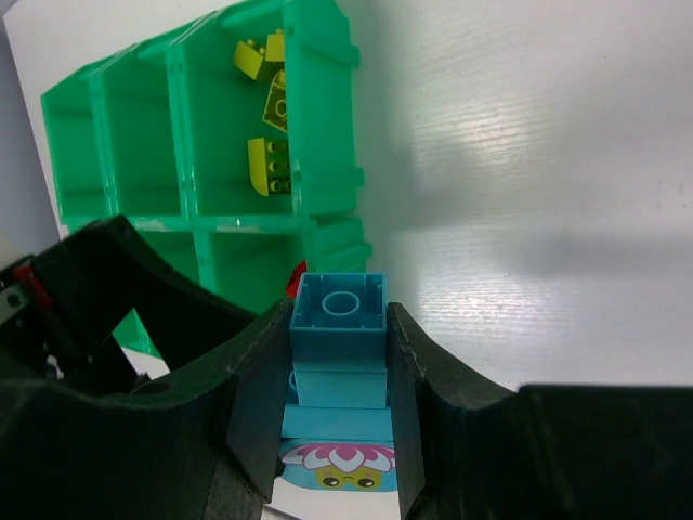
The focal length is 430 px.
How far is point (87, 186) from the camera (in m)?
0.487
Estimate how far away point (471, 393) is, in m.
0.072
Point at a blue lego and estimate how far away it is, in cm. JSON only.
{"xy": [321, 389], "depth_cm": 14.7}
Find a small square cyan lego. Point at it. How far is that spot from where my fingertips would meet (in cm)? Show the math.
Where the fingertips would meet: at (339, 310), depth ≈ 14.9 cm
Small square cyan lego: at (338, 330), depth ≈ 13.2 cm
Ahead = object depth − fingertip depth = 13.2 − 14.9 = -1.7 cm
Right of the fingertips ≈ 0.0 cm
Down from the fingertips ≈ 0.4 cm
Distance = √(ahead² + right² + down²) = √((-1.7)² + 0.0² + 0.4²) = 1.7 cm
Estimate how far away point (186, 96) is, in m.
0.323
